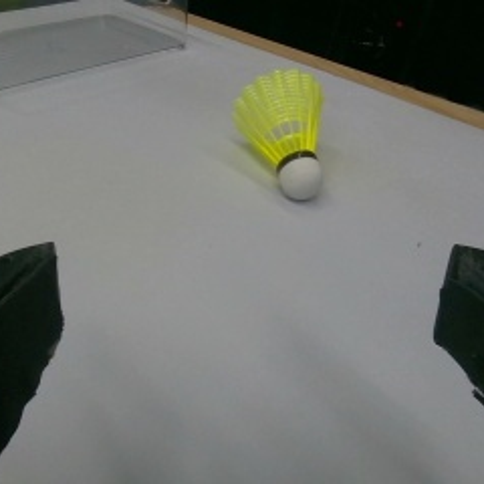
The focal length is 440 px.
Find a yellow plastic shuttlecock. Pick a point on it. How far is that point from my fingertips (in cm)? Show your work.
Where the fingertips would meet: at (237, 267), depth ≈ 11.2 cm
Yellow plastic shuttlecock: at (279, 103), depth ≈ 28.1 cm
Forward = object depth - fingertip depth = 28.1 - 11.2 = 16.9 cm
Right of the fingertips ≈ 4.0 cm
Down from the fingertips ≈ -9.5 cm
Total distance = √(forward² + right² + down²) = √(16.9² + 4.0² + (-9.5)²) = 19.8 cm
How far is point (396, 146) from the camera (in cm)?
34.3
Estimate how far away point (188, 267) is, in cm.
22.8
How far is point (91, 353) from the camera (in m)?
0.185
